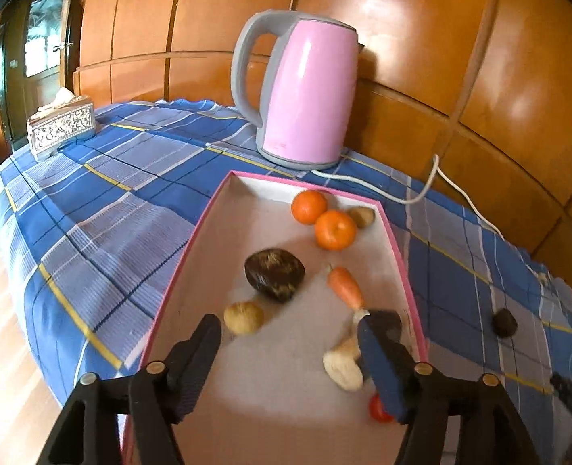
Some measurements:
**Please report the distance between the lens and the spot at pixel (167, 205).
(A) 45.5 cm
(B) 15.6 cm
(C) 26.7 cm**
C

**Please report the distance between the lens and the spot at pixel (436, 312).
(A) 13.2 cm
(B) 7.9 cm
(C) 22.1 cm
(D) 4.7 cm**
C

**Please report the distance between the lens and the spot at pixel (287, 451).
(A) 10.8 cm
(B) 72.0 cm
(C) 20.4 cm
(D) 38.3 cm**
A

